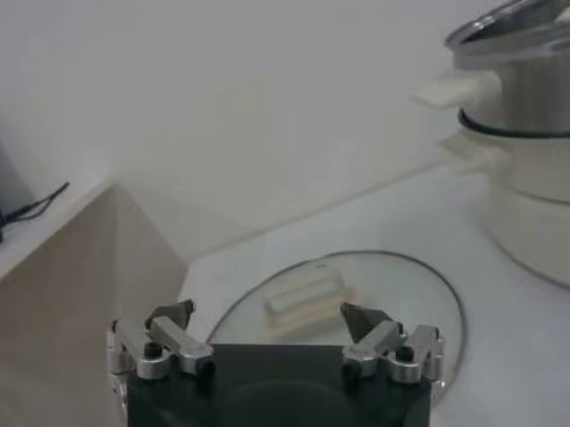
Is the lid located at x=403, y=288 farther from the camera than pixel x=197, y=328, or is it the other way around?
Pixel x=197, y=328 is further away.

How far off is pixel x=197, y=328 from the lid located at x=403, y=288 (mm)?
Somewhere around 263 mm.

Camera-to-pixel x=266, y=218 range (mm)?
I'd say 684 mm.

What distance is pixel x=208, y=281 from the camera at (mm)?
About 599 mm.

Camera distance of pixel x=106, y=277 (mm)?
About 714 mm.

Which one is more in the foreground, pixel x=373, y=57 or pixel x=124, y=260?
I'd say pixel x=373, y=57.

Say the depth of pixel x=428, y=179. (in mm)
The camera is 616 mm from pixel x=428, y=179.

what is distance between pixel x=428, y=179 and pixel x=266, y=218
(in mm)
Close to 274 mm.

